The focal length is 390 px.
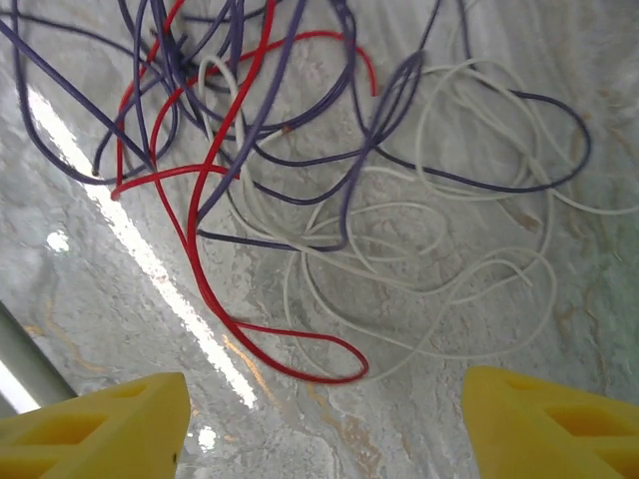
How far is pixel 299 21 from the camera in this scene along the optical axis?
0.472ft

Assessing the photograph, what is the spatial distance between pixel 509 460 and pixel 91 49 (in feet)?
0.58

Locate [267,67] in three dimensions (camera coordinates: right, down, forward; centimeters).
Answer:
(-2.0, -6.5, 14.7)

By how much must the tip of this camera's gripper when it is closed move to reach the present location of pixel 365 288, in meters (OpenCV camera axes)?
(0.018, -0.015, 0.069)

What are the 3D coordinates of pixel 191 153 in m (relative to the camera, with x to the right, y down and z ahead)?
(-0.049, -0.033, 0.148)

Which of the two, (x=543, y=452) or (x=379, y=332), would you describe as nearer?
(x=543, y=452)

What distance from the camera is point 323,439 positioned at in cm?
17.1

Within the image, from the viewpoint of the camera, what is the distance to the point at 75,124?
0.14 metres

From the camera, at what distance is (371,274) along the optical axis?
162mm

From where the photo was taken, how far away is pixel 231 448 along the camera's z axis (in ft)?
0.55

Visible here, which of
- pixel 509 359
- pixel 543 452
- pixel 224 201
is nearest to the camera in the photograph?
pixel 543 452

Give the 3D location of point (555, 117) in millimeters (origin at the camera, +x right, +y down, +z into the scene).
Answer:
(97, -51, 160)

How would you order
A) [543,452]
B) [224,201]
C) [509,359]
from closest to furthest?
[543,452], [224,201], [509,359]

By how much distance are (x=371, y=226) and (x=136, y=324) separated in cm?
10.3

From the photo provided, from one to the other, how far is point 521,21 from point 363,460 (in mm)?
197

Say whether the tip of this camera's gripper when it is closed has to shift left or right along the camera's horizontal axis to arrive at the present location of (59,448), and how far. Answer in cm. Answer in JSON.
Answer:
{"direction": "left", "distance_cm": 4.2}

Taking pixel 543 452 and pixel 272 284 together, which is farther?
pixel 272 284

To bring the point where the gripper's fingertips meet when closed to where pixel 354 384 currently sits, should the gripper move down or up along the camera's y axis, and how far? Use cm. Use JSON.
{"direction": "down", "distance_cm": 2.7}

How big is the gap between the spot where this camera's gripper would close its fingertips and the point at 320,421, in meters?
0.09

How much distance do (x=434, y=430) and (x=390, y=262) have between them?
0.267 ft

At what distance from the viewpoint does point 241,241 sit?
155 millimetres

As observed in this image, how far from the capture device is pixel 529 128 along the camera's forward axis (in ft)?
0.52

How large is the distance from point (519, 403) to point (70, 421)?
83 millimetres

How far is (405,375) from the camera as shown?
0.17m

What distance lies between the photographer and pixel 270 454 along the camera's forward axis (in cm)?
16.9

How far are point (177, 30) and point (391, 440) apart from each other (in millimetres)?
190

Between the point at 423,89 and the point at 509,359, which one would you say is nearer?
the point at 423,89
